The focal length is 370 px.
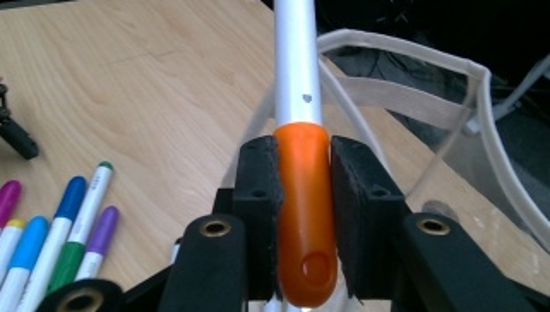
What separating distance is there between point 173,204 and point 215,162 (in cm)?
7.0

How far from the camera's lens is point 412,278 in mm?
67

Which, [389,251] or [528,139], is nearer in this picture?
[389,251]

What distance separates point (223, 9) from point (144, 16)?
5.24 inches

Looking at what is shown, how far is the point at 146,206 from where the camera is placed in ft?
1.18

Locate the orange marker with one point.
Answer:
[298,64]

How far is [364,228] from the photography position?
0.246ft

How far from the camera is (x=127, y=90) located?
451mm

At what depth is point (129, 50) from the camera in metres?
0.50

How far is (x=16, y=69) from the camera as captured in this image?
1.403 ft

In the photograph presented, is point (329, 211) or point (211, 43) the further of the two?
point (211, 43)

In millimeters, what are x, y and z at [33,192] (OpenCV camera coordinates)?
(-222, 34, 340)

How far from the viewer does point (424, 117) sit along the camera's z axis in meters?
0.31

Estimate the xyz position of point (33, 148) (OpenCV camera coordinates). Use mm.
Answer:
(-227, -7, 346)

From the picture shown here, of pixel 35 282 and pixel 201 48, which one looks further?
pixel 201 48

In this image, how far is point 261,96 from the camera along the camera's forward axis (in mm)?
502

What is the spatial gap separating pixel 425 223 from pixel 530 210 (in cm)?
15.6

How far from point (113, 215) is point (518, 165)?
5.611ft
